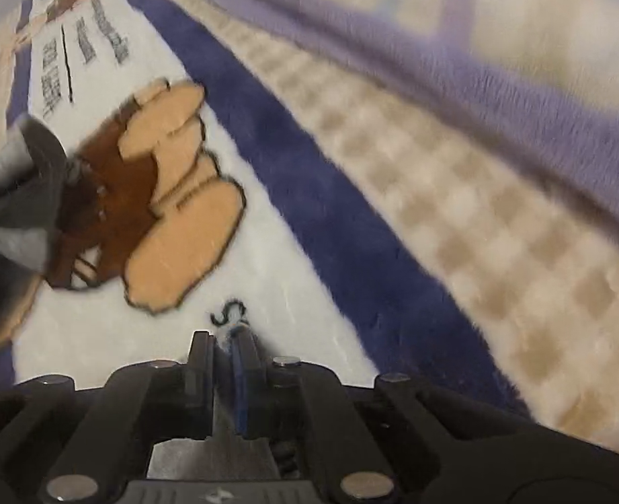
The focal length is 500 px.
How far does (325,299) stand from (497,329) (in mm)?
57

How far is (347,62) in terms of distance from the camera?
8.43 inches

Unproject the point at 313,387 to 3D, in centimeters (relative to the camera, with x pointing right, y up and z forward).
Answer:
(0.1, -2.5, 9.0)

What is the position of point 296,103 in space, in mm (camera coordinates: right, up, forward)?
(-5, 67, 221)

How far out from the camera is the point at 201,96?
258 mm

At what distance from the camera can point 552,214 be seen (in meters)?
0.141

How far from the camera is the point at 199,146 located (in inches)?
9.20

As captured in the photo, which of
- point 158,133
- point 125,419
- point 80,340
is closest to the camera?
point 125,419

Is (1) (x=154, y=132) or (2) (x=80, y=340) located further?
(1) (x=154, y=132)

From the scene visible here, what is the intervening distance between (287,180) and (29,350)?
15.1 centimetres

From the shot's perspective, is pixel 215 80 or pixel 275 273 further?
pixel 215 80

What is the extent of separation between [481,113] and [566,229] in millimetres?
44

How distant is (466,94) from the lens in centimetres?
14.5

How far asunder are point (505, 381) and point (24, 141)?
22.8cm

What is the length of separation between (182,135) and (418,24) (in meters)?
0.141

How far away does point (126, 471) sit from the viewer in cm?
6.0

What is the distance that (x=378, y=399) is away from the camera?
90 millimetres

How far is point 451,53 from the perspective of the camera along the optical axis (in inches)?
5.58

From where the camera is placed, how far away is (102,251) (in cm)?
22.5

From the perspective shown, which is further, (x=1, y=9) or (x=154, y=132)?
(x=1, y=9)

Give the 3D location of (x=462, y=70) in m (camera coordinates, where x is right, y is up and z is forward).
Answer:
(0.048, 0.054, 0.141)

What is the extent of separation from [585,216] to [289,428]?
0.108 meters

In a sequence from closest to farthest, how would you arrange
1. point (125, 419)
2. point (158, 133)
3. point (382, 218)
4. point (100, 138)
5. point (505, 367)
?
1. point (125, 419)
2. point (505, 367)
3. point (382, 218)
4. point (158, 133)
5. point (100, 138)
